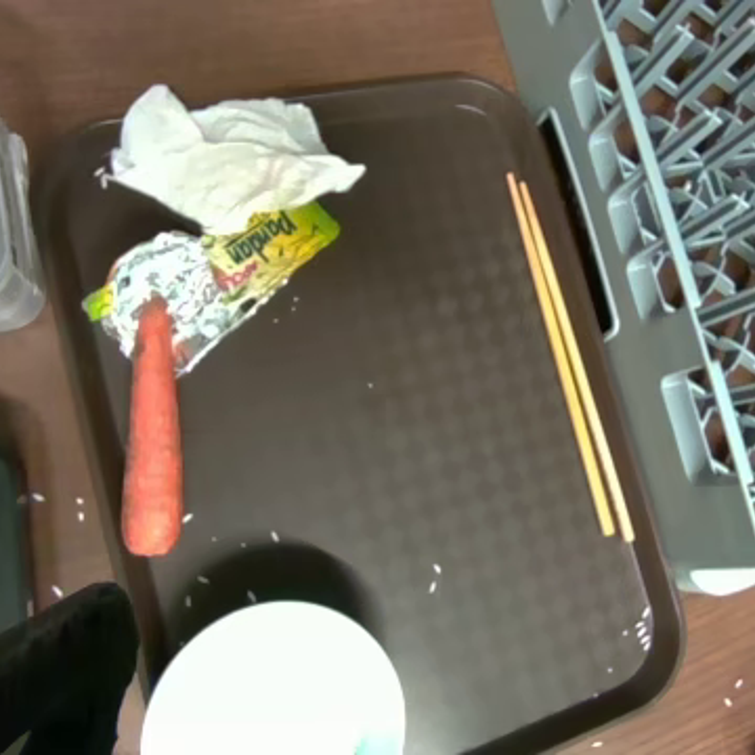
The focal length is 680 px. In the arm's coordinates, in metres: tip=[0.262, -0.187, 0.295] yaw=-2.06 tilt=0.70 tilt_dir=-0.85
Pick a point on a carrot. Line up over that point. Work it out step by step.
Carrot: at (152, 485)
Where the gripper would land: (303, 535)
Error right in the picture: about -0.077 m
Error up in the picture: about 0.026 m
Picture right, in the arm's axes = (cos(yaw), sin(yaw)) = (cos(-2.06), sin(-2.06)) = (-0.470, -0.883)
Picture up, in the arm's axes = (-sin(yaw), cos(yaw)) = (0.883, -0.470)
Move = error right * picture right + error up * picture up = -0.077 * (-0.470, -0.883) + 0.026 * (0.883, -0.470) = (0.059, 0.056) m
Goal = tip + move = (0.262, -0.187) + (0.059, 0.056) = (0.321, -0.131) m
Distance to move = sqrt(0.059^2 + 0.056^2) = 0.081 m
Lined up to begin with (within 0.02 m)? 0.081 >= 0.02, so no
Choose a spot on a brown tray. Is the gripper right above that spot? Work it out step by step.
Brown tray: at (380, 449)
Where the gripper would land: (303, 535)
Error right in the picture: about 0.041 m
Error up in the picture: about 0.049 m
Picture right, in the arm's axes = (cos(yaw), sin(yaw)) = (cos(-2.06), sin(-2.06)) = (-0.470, -0.883)
Picture up, in the arm's axes = (-sin(yaw), cos(yaw)) = (0.883, -0.470)
Move = error right * picture right + error up * picture up = 0.041 * (-0.470, -0.883) + 0.049 * (0.883, -0.470) = (0.024, -0.059) m
Goal = tip + move = (0.262, -0.187) + (0.024, -0.059) = (0.286, -0.246) m
Distance to move = sqrt(0.024^2 + (-0.059)^2) = 0.064 m
Lined up (within 0.02 m)? 0.064 >= 0.02, so no
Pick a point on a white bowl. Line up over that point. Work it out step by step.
White bowl: at (277, 684)
Where the gripper would land: (303, 535)
Error right in the picture: about -0.011 m
Error up in the picture: about -0.075 m
Picture right, in the arm's axes = (cos(yaw), sin(yaw)) = (cos(-2.06), sin(-2.06)) = (-0.470, -0.883)
Picture up, in the arm's axes = (-sin(yaw), cos(yaw)) = (0.883, -0.470)
Move = error right * picture right + error up * picture up = -0.011 * (-0.470, -0.883) + (-0.075) * (0.883, -0.470) = (-0.061, 0.045) m
Goal = tip + move = (0.262, -0.187) + (-0.061, 0.045) = (0.201, -0.142) m
Distance to move = sqrt((-0.061)^2 + 0.045^2) = 0.076 m
Lined up to begin with (within 0.02 m)? 0.076 >= 0.02, so no
